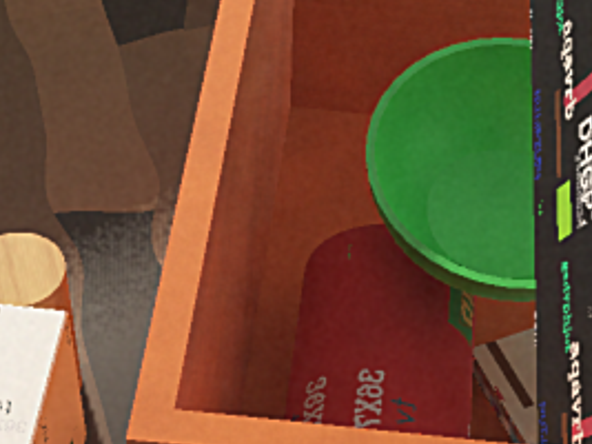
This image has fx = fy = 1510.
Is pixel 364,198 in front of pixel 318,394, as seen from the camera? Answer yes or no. no
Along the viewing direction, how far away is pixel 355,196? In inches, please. 25.0
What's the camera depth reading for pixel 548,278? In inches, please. 15.5
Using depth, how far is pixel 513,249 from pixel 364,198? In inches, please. 4.4
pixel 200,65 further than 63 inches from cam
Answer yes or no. no
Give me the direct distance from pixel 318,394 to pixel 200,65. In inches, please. 9.3
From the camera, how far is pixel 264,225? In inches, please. 23.3
